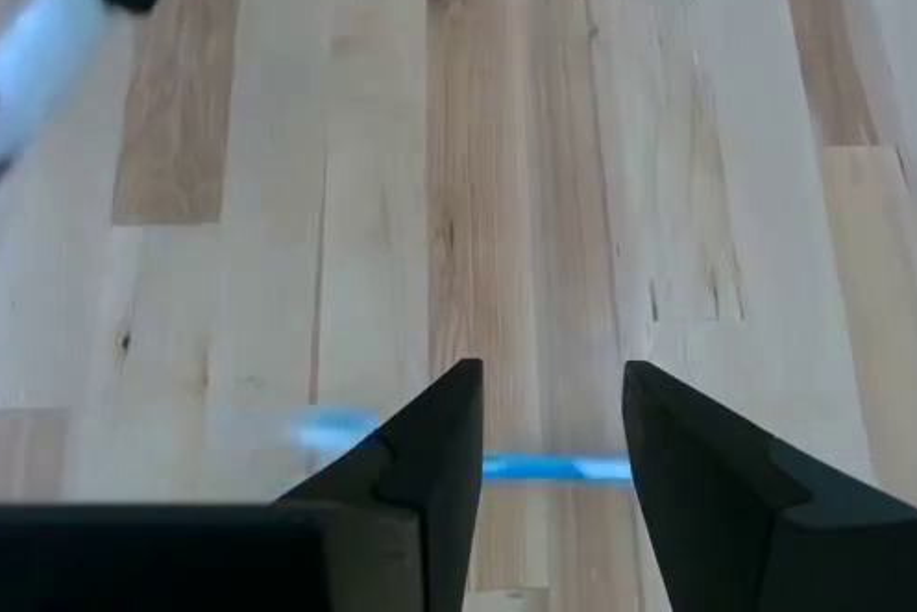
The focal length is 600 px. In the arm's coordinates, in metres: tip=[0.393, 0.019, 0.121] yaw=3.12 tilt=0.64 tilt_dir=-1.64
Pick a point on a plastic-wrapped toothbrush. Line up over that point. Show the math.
Plastic-wrapped toothbrush: pixel (335, 428)
Spot straight below the gripper: (513, 422)
Gap right in the picture ≈ -0.070 m
Gap up in the picture ≈ -0.003 m
Picture right, in the arm's axes = (cos(yaw), sin(yaw)) = (cos(3.12), sin(3.12)) = (-1.000, 0.022)
Picture up, in the arm's axes = (-sin(yaw), cos(yaw)) = (-0.022, -1.000)
Move = gap right * picture right + gap up * picture up = -0.070 * (-1.000, 0.022) + (-0.003) * (-0.022, -1.000) = (0.070, 0.001) m
New position = tip + move = (0.393, 0.019) + (0.070, 0.001) = (0.463, 0.020) m
Length of the move = sqrt(0.070^2 + 0.001^2) = 0.070 m
Already lined up (within 0.02 m)? 0.070 >= 0.02, so no
